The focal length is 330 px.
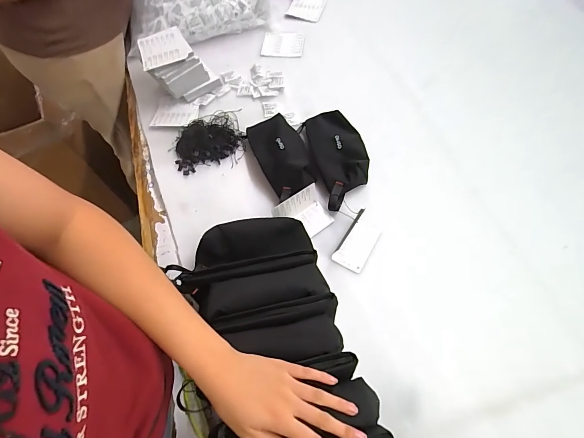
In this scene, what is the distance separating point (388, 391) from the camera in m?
0.458

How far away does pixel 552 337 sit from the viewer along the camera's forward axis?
1.683 ft

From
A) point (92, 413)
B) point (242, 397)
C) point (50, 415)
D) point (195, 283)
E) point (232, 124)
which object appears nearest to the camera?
point (50, 415)

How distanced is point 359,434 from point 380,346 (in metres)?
0.152

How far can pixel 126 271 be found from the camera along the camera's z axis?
0.336m

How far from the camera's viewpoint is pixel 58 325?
0.226m

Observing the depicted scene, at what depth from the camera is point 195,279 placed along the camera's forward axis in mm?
464

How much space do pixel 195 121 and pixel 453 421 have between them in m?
0.685

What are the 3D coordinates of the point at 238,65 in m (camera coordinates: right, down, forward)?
(-0.140, -0.401, 0.873)

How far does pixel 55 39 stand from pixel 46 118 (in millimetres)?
391

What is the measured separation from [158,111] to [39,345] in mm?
641

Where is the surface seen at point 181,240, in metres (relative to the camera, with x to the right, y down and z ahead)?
(-0.193, 0.037, 0.583)

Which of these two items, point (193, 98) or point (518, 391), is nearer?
point (518, 391)

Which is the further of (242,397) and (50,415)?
(242,397)

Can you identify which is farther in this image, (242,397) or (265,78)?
(265,78)

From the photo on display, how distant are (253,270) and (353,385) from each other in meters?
0.194

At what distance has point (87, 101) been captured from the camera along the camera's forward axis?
819mm

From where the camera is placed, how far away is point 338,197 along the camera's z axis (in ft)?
2.012

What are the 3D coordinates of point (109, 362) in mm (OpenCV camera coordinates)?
(-154, 121, 281)

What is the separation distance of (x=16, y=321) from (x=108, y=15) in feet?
2.580

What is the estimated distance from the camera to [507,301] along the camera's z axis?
0.550 meters

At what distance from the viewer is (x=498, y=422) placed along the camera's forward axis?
438 millimetres

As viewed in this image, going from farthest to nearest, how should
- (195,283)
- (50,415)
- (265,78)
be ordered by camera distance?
(265,78) > (195,283) > (50,415)
